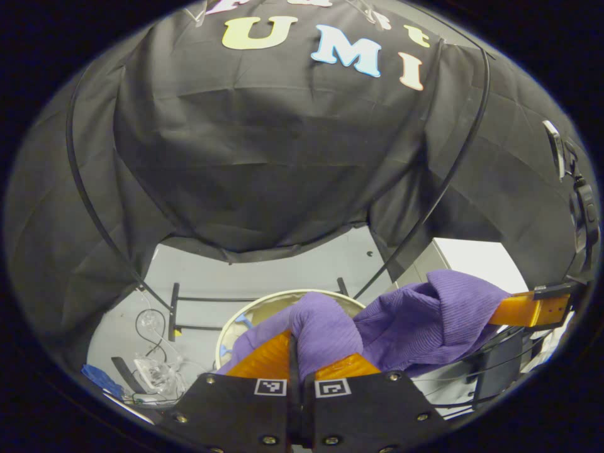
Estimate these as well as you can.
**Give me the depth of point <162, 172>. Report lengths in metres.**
Estimated at 0.768 m.

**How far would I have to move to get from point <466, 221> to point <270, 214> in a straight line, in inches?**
About 44.1 in, straight-line.

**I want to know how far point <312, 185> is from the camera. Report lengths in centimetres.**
Maybe 102.1 cm.

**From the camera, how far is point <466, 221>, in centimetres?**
Roughly 83.9 cm from the viewpoint.

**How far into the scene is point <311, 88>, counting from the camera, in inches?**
About 25.6 in from the camera.

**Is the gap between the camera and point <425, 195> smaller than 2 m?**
Yes.

